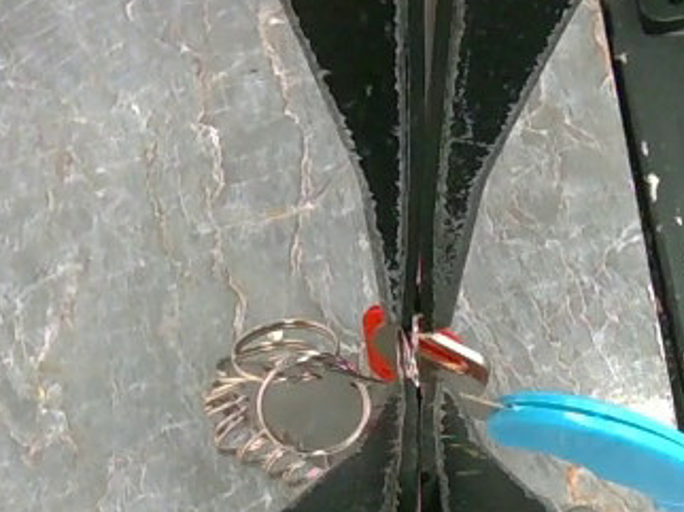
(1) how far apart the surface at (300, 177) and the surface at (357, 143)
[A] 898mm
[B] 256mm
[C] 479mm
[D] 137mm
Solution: [B] 256mm
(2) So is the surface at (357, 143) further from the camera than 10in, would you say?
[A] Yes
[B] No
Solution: [B] No
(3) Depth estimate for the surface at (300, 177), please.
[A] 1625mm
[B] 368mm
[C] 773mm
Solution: [B] 368mm
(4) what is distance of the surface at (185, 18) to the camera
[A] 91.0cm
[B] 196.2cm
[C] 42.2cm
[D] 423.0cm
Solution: [C] 42.2cm
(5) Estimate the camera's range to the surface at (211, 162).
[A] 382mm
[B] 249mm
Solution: [A] 382mm
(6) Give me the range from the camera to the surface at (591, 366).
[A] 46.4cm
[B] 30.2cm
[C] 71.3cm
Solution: [B] 30.2cm
